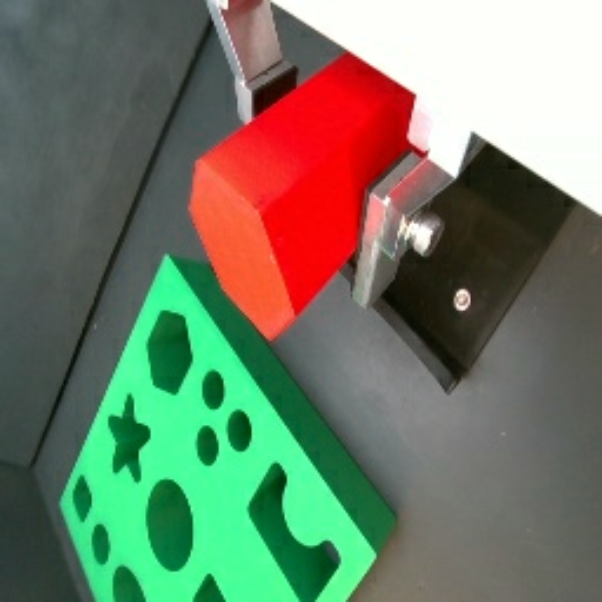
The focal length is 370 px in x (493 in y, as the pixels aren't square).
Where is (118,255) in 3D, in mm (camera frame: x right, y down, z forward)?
(-198, -41, 414)

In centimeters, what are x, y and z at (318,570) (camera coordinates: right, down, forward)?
(1.7, 14.0, 25.7)

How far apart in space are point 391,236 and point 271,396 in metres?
0.167

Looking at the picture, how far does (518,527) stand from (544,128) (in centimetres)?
21.6

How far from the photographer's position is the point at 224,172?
11.0 centimetres

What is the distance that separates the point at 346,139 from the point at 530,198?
15.0 cm

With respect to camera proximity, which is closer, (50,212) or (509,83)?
(509,83)

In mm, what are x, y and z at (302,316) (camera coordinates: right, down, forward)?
(7, 8, 295)

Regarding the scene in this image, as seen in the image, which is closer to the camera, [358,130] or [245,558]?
[358,130]

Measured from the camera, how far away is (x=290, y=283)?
0.113 meters

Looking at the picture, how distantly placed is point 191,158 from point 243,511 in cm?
25.1

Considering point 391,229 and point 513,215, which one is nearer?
point 391,229

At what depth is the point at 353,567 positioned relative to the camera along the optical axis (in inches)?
8.42

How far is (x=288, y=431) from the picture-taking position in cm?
24.0

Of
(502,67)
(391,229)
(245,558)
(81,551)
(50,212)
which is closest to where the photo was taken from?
(502,67)

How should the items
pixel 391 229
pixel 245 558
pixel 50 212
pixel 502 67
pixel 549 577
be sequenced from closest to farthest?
pixel 502 67
pixel 391 229
pixel 549 577
pixel 245 558
pixel 50 212

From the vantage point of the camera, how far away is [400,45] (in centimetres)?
7.7

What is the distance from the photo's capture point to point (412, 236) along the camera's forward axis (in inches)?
4.13

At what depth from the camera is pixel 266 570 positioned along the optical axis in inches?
9.53

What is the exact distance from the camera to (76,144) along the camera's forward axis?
36.5 cm

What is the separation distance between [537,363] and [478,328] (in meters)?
0.035

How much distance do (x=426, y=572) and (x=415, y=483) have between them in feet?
0.141

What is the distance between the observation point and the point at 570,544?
0.204 meters
